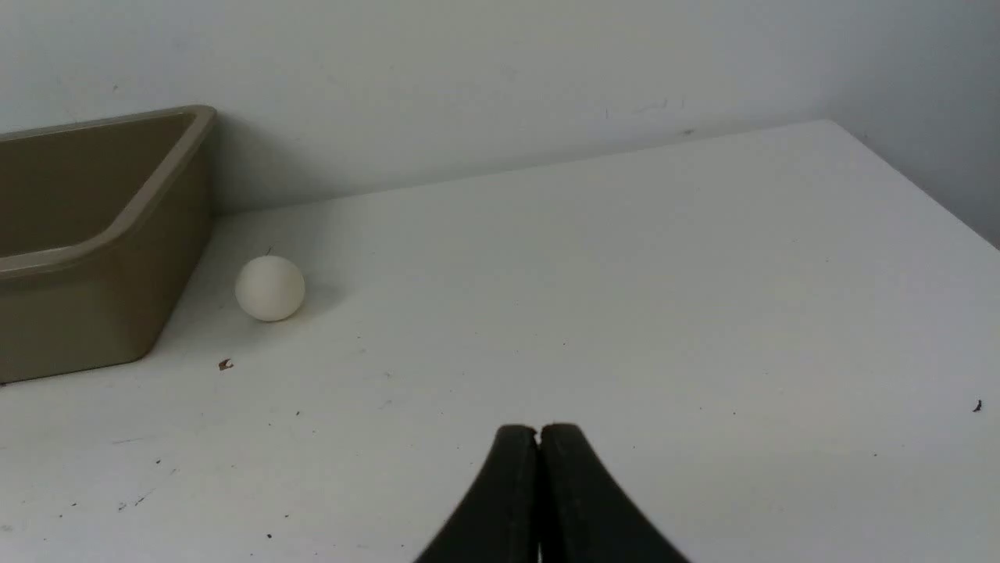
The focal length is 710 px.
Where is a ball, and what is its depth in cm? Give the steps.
Position in the image: (269, 280)
Edge pixels: (239, 272), (301, 303)
Size in pixels = sqrt((301 - 239)^2 + (303 - 272)^2) = 69 px
Actual size: about 3.8 cm
Depth = focal length * actual size / size in pixels = 710 * 3.8 / 69 = 39.1 cm
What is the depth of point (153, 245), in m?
0.404
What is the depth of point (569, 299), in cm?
39.8
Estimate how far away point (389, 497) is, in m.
0.298
